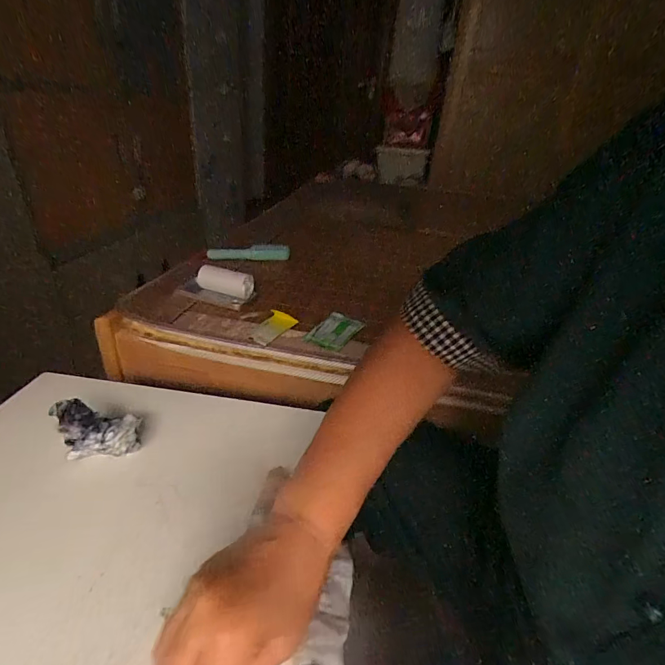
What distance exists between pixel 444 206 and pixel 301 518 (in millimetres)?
511

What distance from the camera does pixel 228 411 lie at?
1.538 ft

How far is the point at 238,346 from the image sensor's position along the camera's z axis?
60.7 cm

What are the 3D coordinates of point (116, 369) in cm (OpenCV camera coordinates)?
(-37.5, 6.4, 67.1)

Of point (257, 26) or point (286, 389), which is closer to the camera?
point (257, 26)

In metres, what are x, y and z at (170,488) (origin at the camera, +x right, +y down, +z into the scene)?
(-0.161, 0.155, 0.383)

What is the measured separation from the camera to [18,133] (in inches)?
18.53

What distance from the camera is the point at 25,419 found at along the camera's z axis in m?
0.42

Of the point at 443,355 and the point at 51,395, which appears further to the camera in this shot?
the point at 51,395

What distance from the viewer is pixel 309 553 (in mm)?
252

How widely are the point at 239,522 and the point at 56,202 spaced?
548mm

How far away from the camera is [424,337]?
0.31 metres

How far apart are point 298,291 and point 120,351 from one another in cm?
32.6

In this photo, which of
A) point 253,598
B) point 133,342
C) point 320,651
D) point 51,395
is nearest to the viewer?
point 253,598

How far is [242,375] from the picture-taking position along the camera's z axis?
24.90 inches

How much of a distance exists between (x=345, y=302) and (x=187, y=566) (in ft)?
1.74

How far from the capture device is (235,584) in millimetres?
227

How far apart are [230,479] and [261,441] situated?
0.06m

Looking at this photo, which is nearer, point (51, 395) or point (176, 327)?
point (51, 395)

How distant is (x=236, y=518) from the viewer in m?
0.36

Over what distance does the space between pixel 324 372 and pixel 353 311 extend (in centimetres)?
20.5

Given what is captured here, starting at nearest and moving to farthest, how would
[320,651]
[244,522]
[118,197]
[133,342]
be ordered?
[320,651] → [244,522] → [118,197] → [133,342]

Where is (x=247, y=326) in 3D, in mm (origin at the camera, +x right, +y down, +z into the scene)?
(-140, -11, 638)
